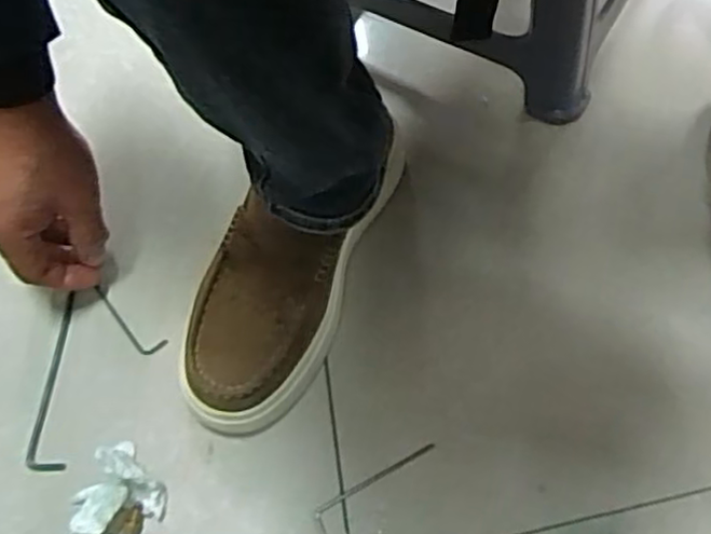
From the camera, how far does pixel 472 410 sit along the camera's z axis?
543 millimetres

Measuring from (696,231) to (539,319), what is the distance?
15.4 cm

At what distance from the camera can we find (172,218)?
2.138 feet

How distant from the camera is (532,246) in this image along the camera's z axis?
584mm

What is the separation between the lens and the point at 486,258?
594mm

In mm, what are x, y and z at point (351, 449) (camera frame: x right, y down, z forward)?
(0, 130, 545)

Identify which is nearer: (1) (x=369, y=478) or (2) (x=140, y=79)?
(1) (x=369, y=478)

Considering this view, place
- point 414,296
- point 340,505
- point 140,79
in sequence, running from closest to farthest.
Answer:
point 340,505
point 414,296
point 140,79

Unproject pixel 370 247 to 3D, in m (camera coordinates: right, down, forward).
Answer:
(0.015, -0.017, 0.616)

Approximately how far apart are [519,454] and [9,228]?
1.272ft

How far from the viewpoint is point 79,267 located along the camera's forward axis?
602 millimetres

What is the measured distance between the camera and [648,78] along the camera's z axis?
2.116ft

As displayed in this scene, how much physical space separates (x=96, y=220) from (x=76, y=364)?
115mm

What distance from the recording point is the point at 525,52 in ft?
1.97

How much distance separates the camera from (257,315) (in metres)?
0.54

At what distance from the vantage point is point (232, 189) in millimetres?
655

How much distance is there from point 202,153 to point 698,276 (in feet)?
1.43

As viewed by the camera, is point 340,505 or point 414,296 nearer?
point 340,505

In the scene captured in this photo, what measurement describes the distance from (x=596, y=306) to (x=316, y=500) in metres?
0.25

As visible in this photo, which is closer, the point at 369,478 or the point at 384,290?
the point at 369,478

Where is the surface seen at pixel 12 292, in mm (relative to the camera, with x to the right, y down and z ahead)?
(-271, 18, 640)

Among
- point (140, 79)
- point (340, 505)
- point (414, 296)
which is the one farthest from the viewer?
point (140, 79)

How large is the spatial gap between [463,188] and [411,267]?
0.287 feet
